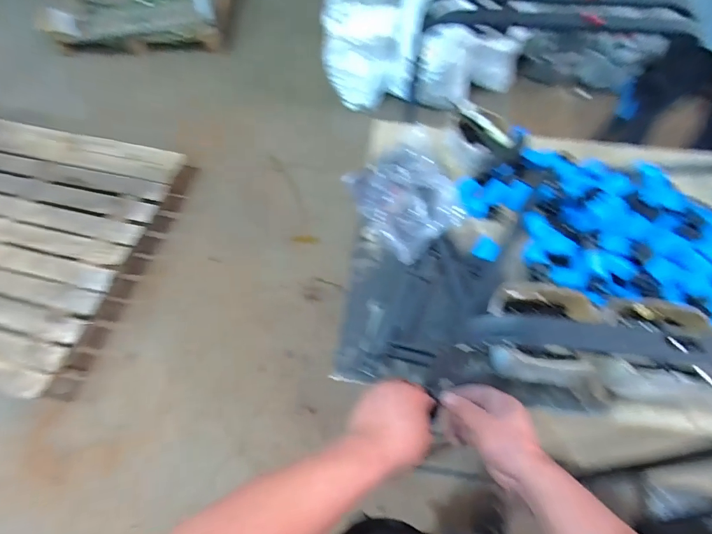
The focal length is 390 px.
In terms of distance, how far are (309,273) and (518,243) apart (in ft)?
3.071

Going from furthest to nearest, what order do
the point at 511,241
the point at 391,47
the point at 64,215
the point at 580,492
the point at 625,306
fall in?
the point at 391,47 → the point at 64,215 → the point at 511,241 → the point at 625,306 → the point at 580,492

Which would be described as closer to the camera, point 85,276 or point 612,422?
point 612,422

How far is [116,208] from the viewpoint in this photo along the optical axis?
172.7cm

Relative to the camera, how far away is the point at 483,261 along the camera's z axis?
2.523 feet

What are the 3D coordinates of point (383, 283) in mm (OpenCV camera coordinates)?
(54, 33, 762)

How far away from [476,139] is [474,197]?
12.9cm

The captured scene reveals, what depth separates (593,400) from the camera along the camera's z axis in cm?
64.6

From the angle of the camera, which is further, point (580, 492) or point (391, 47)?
point (391, 47)

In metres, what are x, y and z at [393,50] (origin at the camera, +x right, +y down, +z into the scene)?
(0.215, -1.246, 2.269)

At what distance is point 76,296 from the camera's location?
4.961 feet

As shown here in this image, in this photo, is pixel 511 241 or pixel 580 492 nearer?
pixel 580 492

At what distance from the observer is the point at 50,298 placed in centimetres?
150.7

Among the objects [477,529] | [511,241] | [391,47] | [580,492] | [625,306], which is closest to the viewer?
[580,492]

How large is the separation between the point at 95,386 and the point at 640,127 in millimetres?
2583

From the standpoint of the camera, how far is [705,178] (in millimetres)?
1052

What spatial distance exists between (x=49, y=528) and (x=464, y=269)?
156.5cm

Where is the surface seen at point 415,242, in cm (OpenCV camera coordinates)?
(11.9, -4.9, 78.9)

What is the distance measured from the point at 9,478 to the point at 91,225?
96.5 cm

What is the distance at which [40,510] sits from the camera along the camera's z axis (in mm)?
1298

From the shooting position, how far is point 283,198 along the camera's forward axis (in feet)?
6.814

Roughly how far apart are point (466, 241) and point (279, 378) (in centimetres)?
96.0

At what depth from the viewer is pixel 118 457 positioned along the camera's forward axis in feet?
4.475
